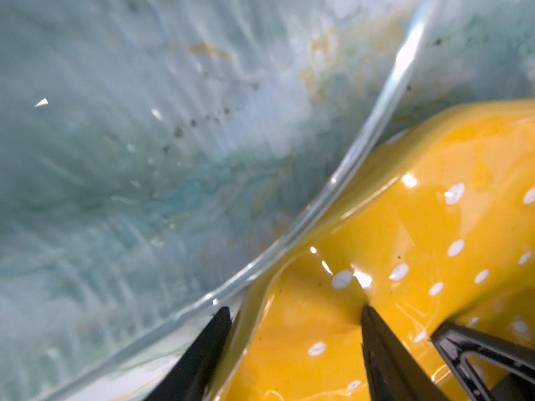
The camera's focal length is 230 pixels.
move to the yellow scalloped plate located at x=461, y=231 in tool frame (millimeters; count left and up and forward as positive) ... (-70, 30, 15)
